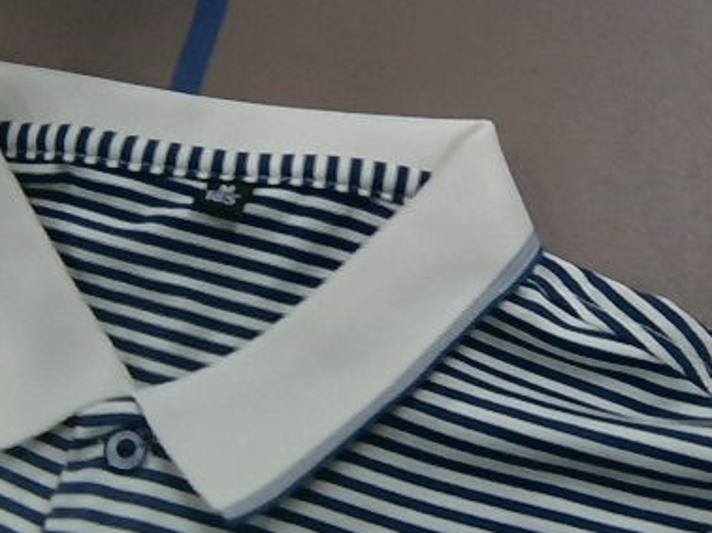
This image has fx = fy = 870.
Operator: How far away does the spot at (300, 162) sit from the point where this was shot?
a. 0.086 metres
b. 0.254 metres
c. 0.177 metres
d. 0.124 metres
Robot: b. 0.254 metres
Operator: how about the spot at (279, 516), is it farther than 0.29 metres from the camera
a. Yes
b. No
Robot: b. No
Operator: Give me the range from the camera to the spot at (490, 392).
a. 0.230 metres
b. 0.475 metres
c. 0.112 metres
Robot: a. 0.230 metres
